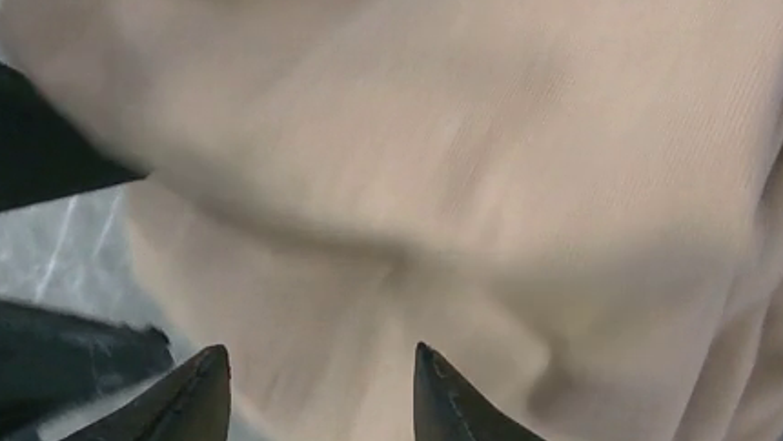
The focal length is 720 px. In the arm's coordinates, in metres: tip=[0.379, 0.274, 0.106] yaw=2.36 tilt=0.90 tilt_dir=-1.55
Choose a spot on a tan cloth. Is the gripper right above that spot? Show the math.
Tan cloth: at (558, 144)
Spot straight below the gripper: (530, 270)
Error right in the image ≈ 0.040 m
Error up in the image ≈ 0.047 m
Image right, in the arm's axes = (cos(yaw), sin(yaw)) = (cos(2.36), sin(2.36)) = (-0.710, 0.704)
Image up, in the arm's axes = (-sin(yaw), cos(yaw)) = (-0.704, -0.710)
Move = error right × image right + error up × image up = 0.040 × (-0.710, 0.704) + 0.047 × (-0.704, -0.710) = (-0.061, -0.005) m
Goal = tip + move = (0.379, 0.274) + (-0.061, -0.005) = (0.318, 0.269) m
Length of the move = √((-0.061)² + (-0.005)²) = 0.061 m
Lined up (within 0.02 m)? 0.061 ≥ 0.02, so no
